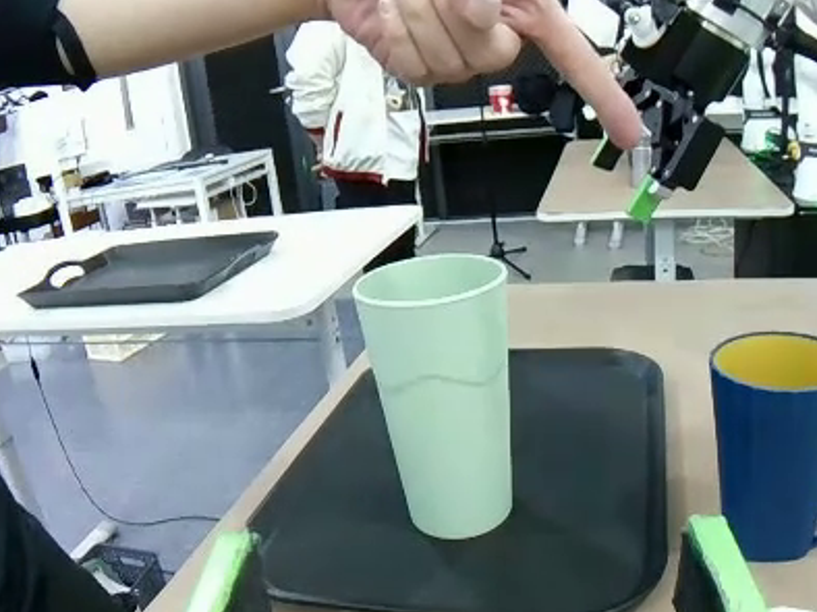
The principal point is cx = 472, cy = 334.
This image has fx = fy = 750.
Question: Give three numbers, x, y, z, in cm: the position of the pale green tumbler relative to the camera, with axes x right, y down, z forward.
Answer: (-1.8, -1.2, 38.3)

Question: With axes x right, y down, z forward, give the vector in cm that goes from the camera to the blue mug.
Answer: (16.6, 4.2, 35.0)

